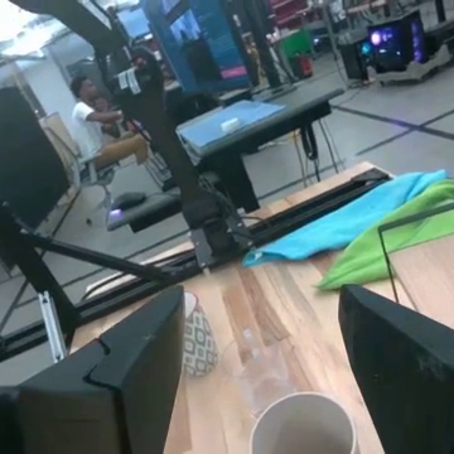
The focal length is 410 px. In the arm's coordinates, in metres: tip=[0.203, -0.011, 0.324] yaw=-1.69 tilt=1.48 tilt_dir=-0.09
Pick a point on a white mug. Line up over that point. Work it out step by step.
White mug: at (304, 426)
Spot straight below the gripper: below the image
Offset right in the image ~ -0.025 m
Offset up in the image ~ 0.157 m
Image right, in the arm's axes = (cos(yaw), sin(yaw)) = (cos(-1.69), sin(-1.69)) = (-0.119, -0.993)
Image up, in the arm's axes = (-sin(yaw), cos(yaw)) = (0.993, -0.119)
Move = offset right * image right + offset up * image up = -0.025 * (-0.119, -0.993) + 0.157 * (0.993, -0.119) = (0.159, 0.006) m
New position = tip + move = (0.203, -0.011) + (0.159, 0.006) = (0.362, -0.005) m
Length of the move = sqrt(0.159**2 + 0.006**2) = 0.159 m
Lined up to begin with (within 0.02 m)? 0.159 >= 0.02, so no
